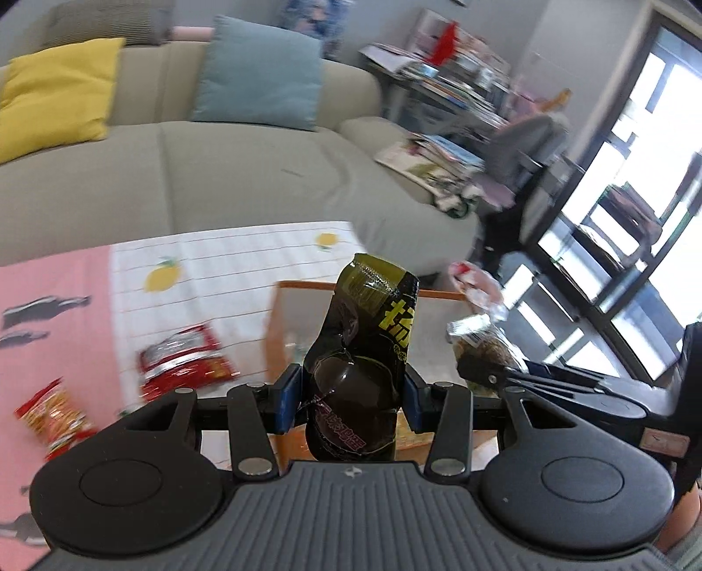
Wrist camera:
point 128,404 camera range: 29.5 cm.
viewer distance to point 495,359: 20.1 cm.
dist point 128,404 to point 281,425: 31.8 cm.
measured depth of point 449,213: 101.1 cm.
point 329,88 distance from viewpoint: 112.3 cm.
